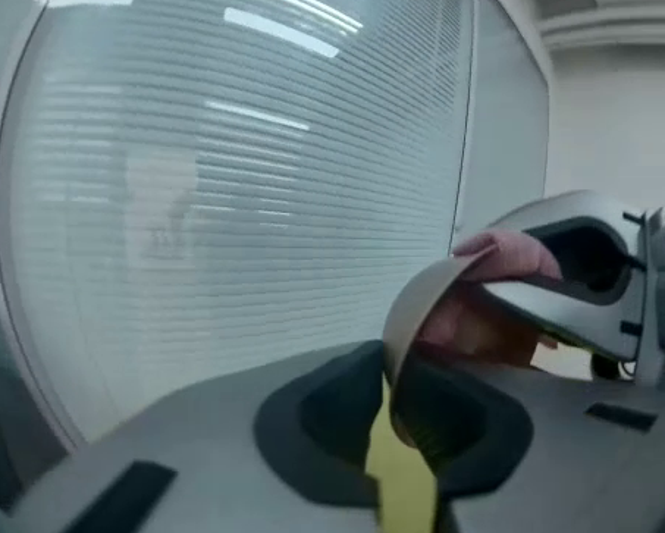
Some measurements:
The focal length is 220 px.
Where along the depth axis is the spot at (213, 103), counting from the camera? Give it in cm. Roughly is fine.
Its depth is about 30 cm.
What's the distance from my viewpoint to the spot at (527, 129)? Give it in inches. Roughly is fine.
About 29 in.
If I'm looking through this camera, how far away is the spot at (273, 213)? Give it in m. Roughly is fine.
Roughly 0.41 m.
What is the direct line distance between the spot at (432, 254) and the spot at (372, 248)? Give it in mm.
Around 227 mm.
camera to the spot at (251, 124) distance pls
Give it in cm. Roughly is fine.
Estimated at 34 cm.
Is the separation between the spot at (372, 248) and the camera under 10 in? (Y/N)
N
